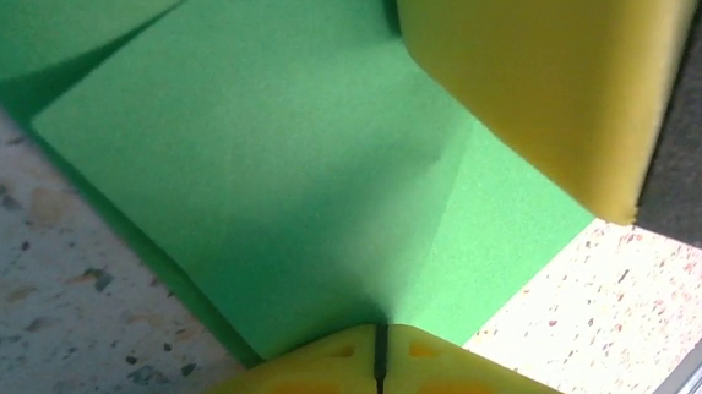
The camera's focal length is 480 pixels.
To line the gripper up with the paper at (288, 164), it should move 0.5 inches left and 1.7 inches up.
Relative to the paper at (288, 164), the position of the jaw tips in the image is lower.
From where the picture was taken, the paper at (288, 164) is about 2.7 inches away.
